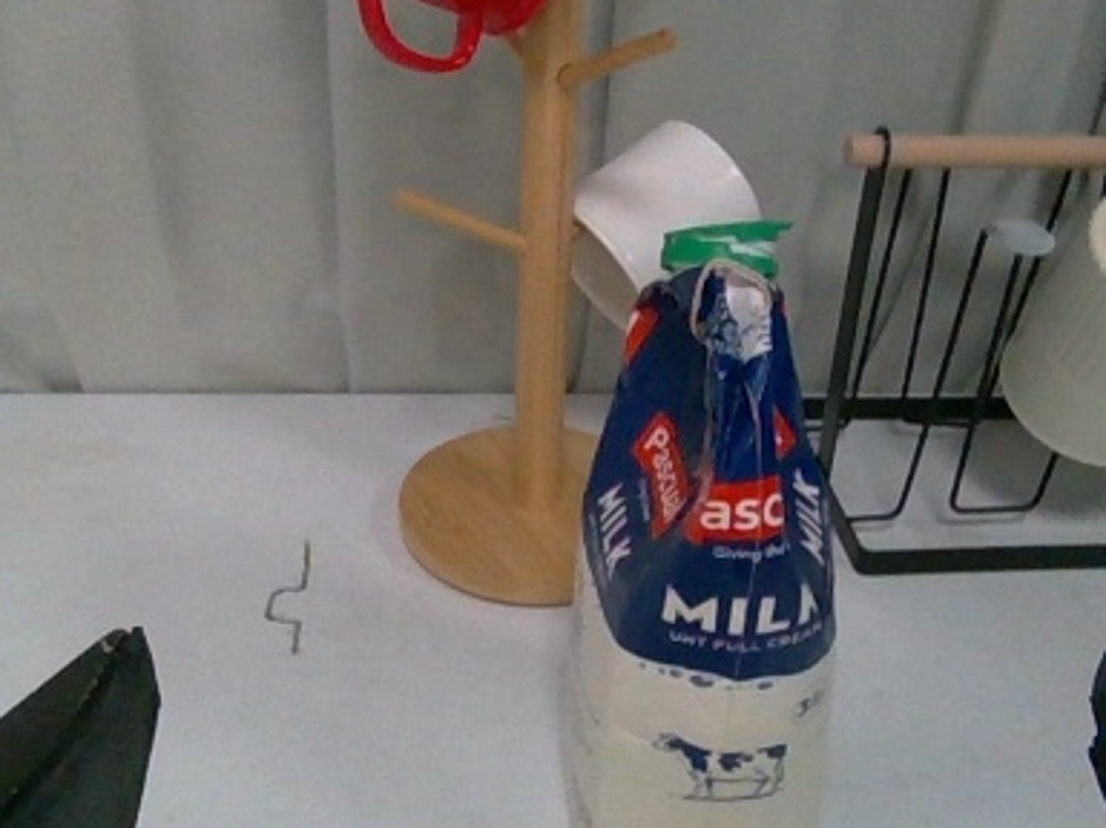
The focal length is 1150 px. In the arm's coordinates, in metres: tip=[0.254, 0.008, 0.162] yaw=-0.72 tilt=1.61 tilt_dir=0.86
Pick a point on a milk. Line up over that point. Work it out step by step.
Milk: at (708, 587)
Going straight down, the gripper lands: below the image
Error right in the image ≈ 0.048 m
Error up in the image ≈ 0.158 m
Image right, in the arm's axes = (cos(yaw), sin(yaw)) = (cos(-0.72), sin(-0.72)) = (0.752, -0.659)
Image up, in the arm's axes = (-sin(yaw), cos(yaw)) = (0.659, 0.752)
Move = error right * image right + error up * image up = 0.048 * (0.752, -0.659) + 0.158 * (0.659, 0.752) = (0.140, 0.087) m
Target = tip + move = (0.254, 0.008) + (0.140, 0.087) = (0.394, 0.095) m
Length of the move = sqrt(0.140^2 + 0.087^2) = 0.165 m
Already lined up (within 0.02 m)? 0.165 >= 0.02, so no
